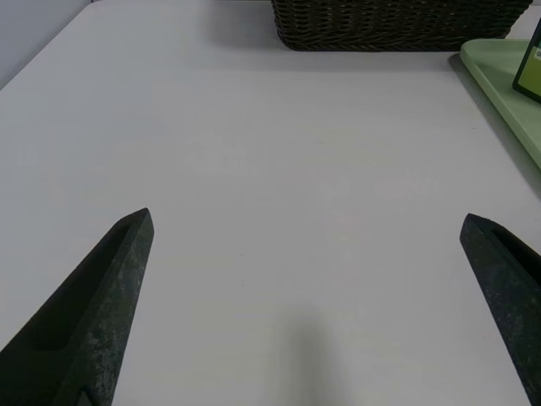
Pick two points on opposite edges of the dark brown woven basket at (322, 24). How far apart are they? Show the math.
Actual size: about 23.4 cm
Edge pixels: (276, 25), (511, 25)
Size in the image = 511 - 276 = 235 px
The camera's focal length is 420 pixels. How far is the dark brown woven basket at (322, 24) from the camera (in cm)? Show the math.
Distance from the camera = focal length * actual size / size in the image = 420 * 23.4 / 235 = 41.8 cm
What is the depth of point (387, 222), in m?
0.249
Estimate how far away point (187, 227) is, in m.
0.245
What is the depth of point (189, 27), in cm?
48.0
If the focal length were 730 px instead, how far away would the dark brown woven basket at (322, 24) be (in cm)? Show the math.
Distance from the camera = focal length * actual size / size in the image = 730 * 23.4 / 235 = 72.7 cm
